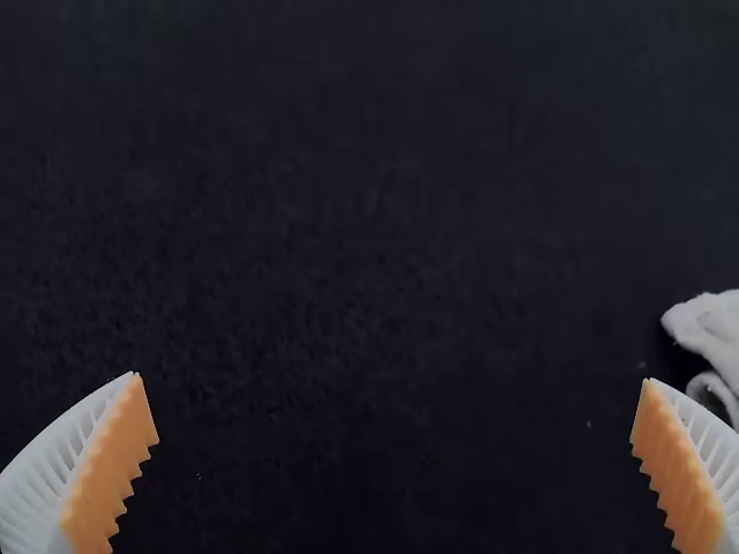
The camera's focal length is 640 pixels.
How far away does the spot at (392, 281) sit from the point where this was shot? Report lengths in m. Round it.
I'd say 0.22 m.
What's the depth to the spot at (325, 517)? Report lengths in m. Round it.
The spot at (325, 517) sits about 0.17 m away.
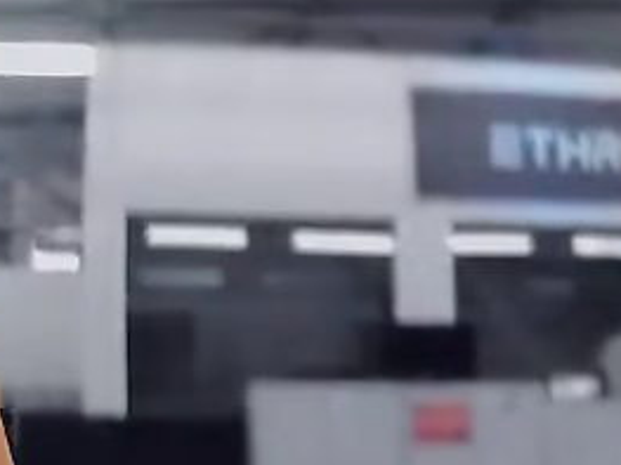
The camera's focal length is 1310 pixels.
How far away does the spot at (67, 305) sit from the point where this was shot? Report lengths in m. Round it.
I'd say 6.88 m.
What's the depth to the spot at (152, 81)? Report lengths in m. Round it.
The spot at (152, 81) sits about 6.39 m away.
